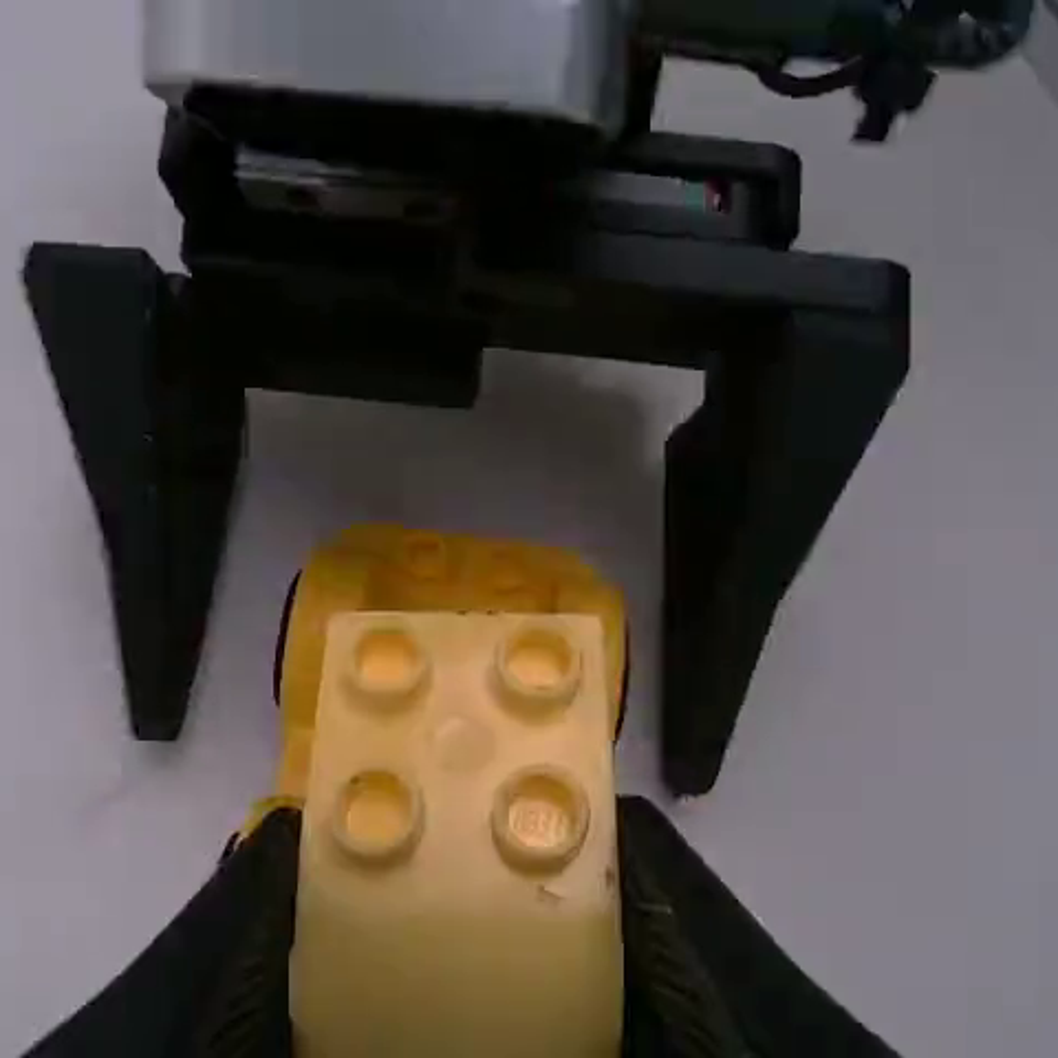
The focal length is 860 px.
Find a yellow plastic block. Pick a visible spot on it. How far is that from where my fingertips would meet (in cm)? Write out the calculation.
Where the fingertips would meet: pixel (462, 849), depth ≈ 9.5 cm
Yellow plastic block: pixel (461, 882), depth ≈ 8.2 cm
Ahead = object depth - fingertip depth = 8.2 - 9.5 = -1.3 cm
Right of the fingertips ≈ 0.0 cm
Down from the fingertips ≈ -0.1 cm
Straight-line distance = √(ahead² + right² + down²) = √((-1.3)² + 0.0² + (-0.1)²) = 1.3 cm
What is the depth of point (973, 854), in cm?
16.1
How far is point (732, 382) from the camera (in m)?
0.15
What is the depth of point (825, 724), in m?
0.17
